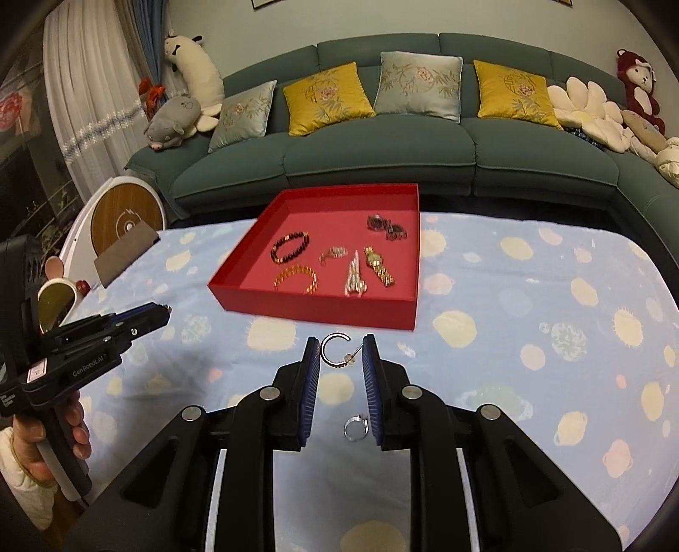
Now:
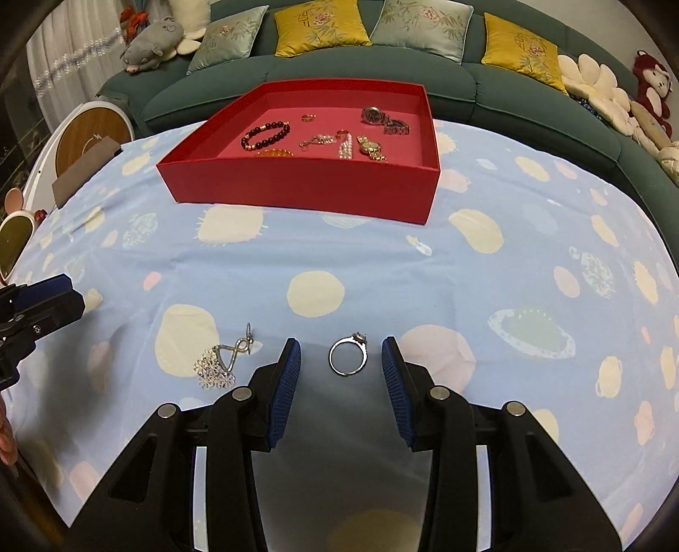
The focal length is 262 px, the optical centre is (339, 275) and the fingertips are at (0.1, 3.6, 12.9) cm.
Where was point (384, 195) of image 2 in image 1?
[381, 316]
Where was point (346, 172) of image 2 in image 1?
[351, 305]
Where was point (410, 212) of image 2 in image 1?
[401, 323]
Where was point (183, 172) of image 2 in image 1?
[231, 293]
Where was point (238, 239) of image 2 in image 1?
[279, 348]
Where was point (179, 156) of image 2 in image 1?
[224, 274]
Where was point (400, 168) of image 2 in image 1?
[392, 301]
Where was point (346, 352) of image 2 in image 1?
[355, 427]
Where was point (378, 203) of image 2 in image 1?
[378, 318]
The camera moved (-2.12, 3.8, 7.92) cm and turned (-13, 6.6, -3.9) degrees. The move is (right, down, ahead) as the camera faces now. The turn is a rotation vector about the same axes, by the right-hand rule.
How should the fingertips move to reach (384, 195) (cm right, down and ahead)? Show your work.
Match in image 1: (381, 316)
Lens distortion: too large to triangulate
Depth ~ 17.0 cm
Right of the camera ~ 3.0 cm
Down from the camera ~ -5.5 cm
Offset = (right, down, depth) - fingertips = (3.0, -5.5, 17.0) - (0.1, 3.6, 12.9) = (2.9, -9.1, 4.1) cm
Would closing now pinch that exact spot? no
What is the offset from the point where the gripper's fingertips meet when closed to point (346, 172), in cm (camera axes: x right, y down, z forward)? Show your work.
Match in image 1: (351, 305)
Lens distortion: too large to triangulate
Depth ~ 16.2 cm
Right of the camera ~ 0.4 cm
Down from the camera ~ -6.7 cm
Offset = (right, down, depth) - fingertips = (0.4, -6.7, 16.2) - (0.1, 3.6, 12.9) = (0.3, -10.3, 3.3) cm
Would closing now pinch that exact spot? no
